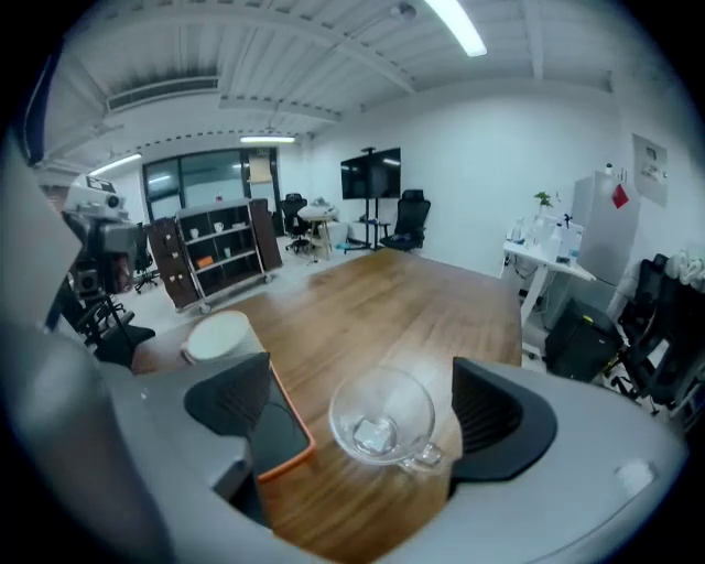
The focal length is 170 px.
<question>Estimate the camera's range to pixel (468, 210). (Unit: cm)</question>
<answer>About 179.2 cm.</answer>
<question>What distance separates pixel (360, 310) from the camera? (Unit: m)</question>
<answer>About 0.388 m.</answer>
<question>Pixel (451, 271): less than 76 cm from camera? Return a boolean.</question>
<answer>True</answer>
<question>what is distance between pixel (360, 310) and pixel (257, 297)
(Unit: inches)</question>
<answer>About 12.4 in.</answer>
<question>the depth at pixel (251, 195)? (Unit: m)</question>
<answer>About 3.627 m.</answer>
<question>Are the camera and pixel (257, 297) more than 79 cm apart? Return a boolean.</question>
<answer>False</answer>
